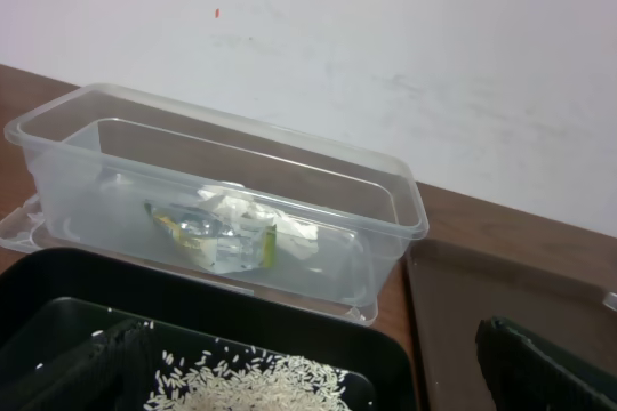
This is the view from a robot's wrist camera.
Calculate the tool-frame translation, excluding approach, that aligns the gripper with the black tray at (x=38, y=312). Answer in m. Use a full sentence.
It's 0.190m to the left and 0.107m down in the gripper's frame.
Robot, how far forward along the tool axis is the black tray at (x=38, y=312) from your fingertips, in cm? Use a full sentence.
The along-axis distance from the fingertips to the black tray at (x=38, y=312) works out to 12.6cm.
